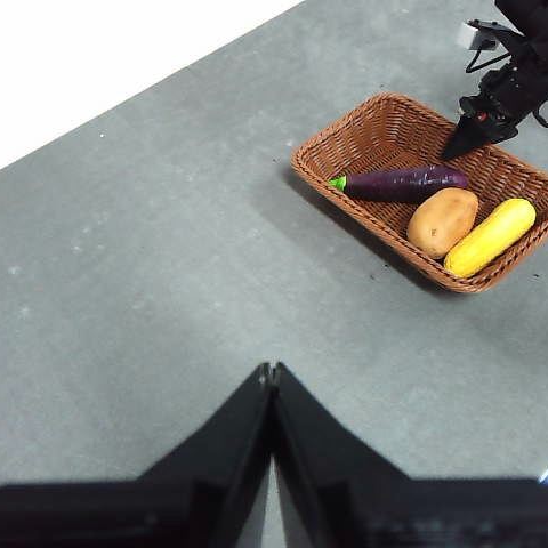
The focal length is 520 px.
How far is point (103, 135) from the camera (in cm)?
81.3
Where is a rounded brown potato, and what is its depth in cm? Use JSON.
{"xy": [442, 223], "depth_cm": 56.7}
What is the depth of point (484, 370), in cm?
53.3
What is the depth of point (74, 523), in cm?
5.2
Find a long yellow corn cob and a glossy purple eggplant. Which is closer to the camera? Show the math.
Long yellow corn cob: at (490, 236), depth ~ 55.0 cm
Glossy purple eggplant: at (405, 182), depth ~ 62.8 cm
Compare the depths: 55.0 < 62.8
Closer: long yellow corn cob
